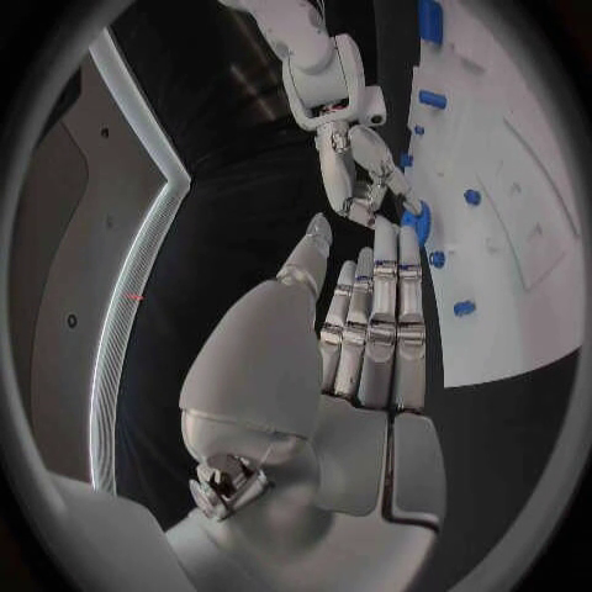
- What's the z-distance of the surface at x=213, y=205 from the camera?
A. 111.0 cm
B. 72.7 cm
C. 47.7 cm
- A.
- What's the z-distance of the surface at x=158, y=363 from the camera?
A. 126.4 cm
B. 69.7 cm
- B.
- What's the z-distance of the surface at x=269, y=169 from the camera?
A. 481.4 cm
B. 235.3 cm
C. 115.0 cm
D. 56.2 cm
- C.
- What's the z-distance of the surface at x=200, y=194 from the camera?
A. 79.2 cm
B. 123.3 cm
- B.
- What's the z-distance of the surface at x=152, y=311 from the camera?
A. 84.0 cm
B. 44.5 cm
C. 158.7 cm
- A.
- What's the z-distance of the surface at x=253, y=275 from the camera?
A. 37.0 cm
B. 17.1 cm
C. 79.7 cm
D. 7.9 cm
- C.
